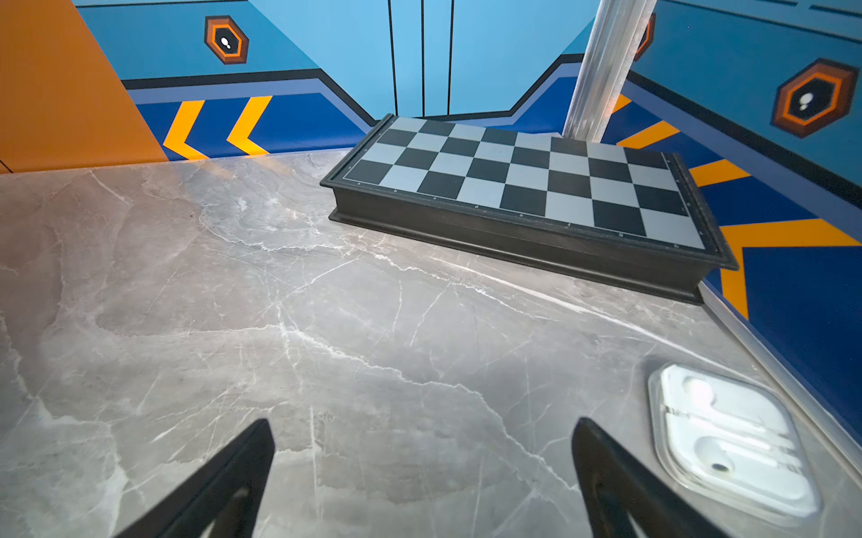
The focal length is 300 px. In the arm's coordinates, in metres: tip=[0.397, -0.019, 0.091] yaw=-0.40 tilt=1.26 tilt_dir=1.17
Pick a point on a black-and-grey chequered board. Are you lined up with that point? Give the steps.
Black-and-grey chequered board: at (523, 187)
Going straight down, the gripper lands at: (426, 495)
Offset right in the image ≈ 0.088 m
Offset up in the image ≈ 0.203 m
Image right, in the arm's axes = (cos(yaw), sin(yaw)) = (cos(-0.40), sin(-0.40)) = (0.921, -0.389)
Image up, in the arm's axes = (-sin(yaw), cos(yaw)) = (0.389, 0.921)
Move = offset right × image right + offset up × image up = 0.088 × (0.921, -0.389) + 0.203 × (0.389, 0.921) = (0.160, 0.153) m
New position = tip + move = (0.397, -0.019) + (0.160, 0.153) = (0.557, 0.134) m
Distance to move = √(0.160² + 0.153²) = 0.221 m
Lined up (within 0.02 m)? 0.221 ≥ 0.02, so no
